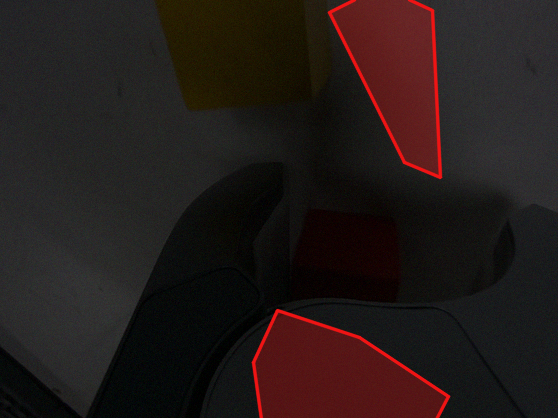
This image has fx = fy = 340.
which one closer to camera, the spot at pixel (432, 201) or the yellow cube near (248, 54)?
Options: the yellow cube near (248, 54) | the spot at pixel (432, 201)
the yellow cube near (248, 54)
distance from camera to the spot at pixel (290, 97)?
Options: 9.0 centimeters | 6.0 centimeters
9.0 centimeters
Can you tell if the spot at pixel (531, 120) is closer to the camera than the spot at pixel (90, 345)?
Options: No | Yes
Yes
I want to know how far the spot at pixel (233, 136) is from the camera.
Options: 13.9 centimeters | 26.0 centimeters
13.9 centimeters
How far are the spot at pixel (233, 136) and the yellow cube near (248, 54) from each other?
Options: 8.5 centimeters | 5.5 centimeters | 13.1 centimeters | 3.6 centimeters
5.5 centimeters
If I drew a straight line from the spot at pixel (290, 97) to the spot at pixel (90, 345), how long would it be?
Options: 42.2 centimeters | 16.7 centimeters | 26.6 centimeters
26.6 centimeters
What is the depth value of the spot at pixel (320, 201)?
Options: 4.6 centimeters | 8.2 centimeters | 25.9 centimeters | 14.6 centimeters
14.6 centimeters
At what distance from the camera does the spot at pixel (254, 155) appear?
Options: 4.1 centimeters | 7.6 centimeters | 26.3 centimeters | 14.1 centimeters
14.1 centimeters
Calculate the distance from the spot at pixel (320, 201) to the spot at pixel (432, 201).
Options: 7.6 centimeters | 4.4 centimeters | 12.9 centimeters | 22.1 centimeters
4.4 centimeters
